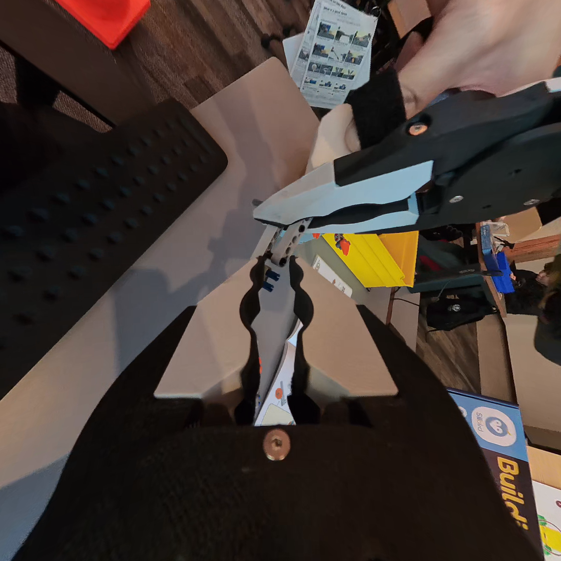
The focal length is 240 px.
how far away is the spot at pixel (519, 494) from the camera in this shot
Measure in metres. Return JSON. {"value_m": 0.27}
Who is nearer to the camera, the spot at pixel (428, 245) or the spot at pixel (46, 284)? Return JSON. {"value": "spot at pixel (46, 284)"}
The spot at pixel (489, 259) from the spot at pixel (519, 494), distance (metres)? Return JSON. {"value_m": 2.07}
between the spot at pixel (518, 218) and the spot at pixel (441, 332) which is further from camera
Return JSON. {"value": "spot at pixel (441, 332)"}
